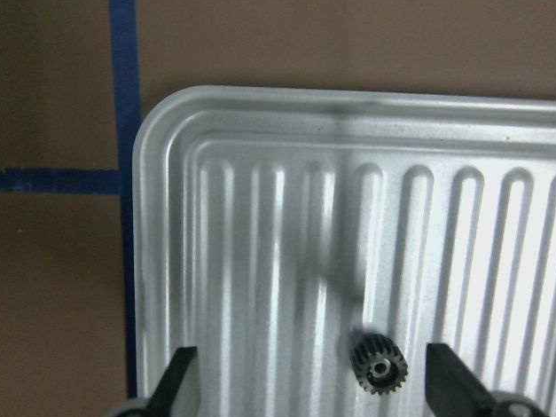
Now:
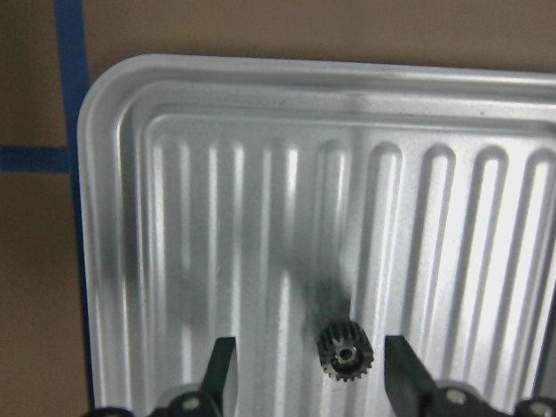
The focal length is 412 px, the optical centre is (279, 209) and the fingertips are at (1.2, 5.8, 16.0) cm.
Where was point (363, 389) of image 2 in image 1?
[395, 404]
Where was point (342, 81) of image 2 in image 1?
[378, 109]
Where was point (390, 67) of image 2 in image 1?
[424, 97]
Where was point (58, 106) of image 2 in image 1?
[112, 133]
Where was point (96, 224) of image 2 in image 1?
[145, 243]
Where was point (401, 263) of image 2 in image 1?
[432, 280]
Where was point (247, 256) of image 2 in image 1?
[285, 273]
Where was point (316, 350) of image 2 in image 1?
[350, 364]
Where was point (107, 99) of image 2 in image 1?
[160, 126]
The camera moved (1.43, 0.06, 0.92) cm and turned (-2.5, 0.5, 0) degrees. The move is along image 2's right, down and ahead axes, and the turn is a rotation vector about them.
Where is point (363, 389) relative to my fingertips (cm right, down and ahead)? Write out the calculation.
Match in image 1: (395, 404)
Lens distortion: small
With the camera's turn undone = (395, 404) rotated by (2.5, -0.5, 0) degrees = (389, 382)
Disparity in x = 389 − 363 = 26 px
Pixels from centre = 389 − 279 = 110 px
Depth = (focal length × move right − pixels from centre × move ahead) / disparity = (412 × 1.43 − 110 × 0.92) / 26 = (589.16 − 101.2) / 26 = 487.96 / 26 = 18.8 cm
Right of the camera = (x − centre x) × depth / focal length = (363 − 279) × 18.8 / 412 = 3.8 cm
Down from the camera = (y − centre y) × depth / focal length = (389 − 209) × 18.8 / 412 = 8.2 cm
Offset = (right, down, depth) − fingertips = (3.8, 8.2, 18.8) − (1.2, 5.8, 16.0) = (2.6, 2.4, 2.8) cm
Between the fingers? no
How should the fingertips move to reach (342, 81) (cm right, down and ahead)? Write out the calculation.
Match in image 1: (378, 109)
Lens distortion: small
With the camera's turn undone = (378, 109) rotated by (2.5, -0.5, 0) degrees = (375, 90)
Disparity in x = 375 − 342 = 33 px
Pixels from centre = 375 − 279 = 96 px
Depth = (focal length × move right − pixels from centre × move ahead) / disparity = (412 × 1.43 − 96 × 0.92) / 33 = (589.16 − 88.32) / 33 = 500.84 / 33 = 15.2 cm
Right of the camera = (x − centre x) × depth / focal length = (342 − 279) × 15.2 / 412 = 2.3 cm
Down from the camera = (y − centre y) × depth / focal length = (81 − 209) × 15.2 / 412 = -4.7 cm
Offset = (right, down, depth) − fingertips = (2.3, -4.7, 15.2) − (1.2, 5.8, 16.0) = (1.1, -10.5, -0.8) cm
Between the fingers? no
